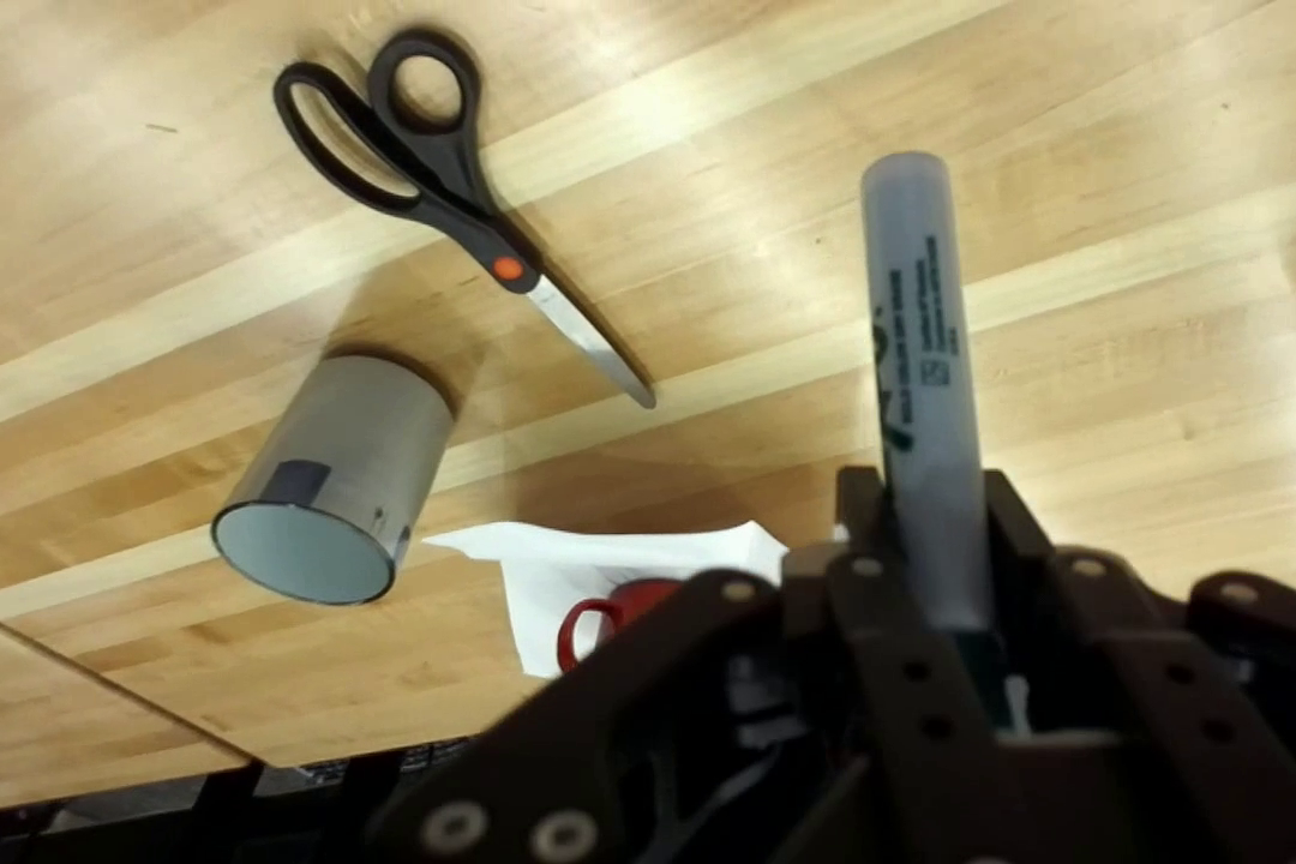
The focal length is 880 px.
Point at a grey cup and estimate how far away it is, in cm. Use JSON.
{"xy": [360, 438], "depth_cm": 37.0}
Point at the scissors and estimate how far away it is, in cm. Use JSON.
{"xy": [462, 216], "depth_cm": 33.9}
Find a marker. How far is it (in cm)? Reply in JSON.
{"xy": [921, 348], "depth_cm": 15.7}
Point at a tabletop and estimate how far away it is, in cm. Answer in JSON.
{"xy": [744, 73], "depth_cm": 30.6}
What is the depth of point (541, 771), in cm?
8.6
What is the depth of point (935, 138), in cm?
32.1
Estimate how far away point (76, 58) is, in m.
0.314
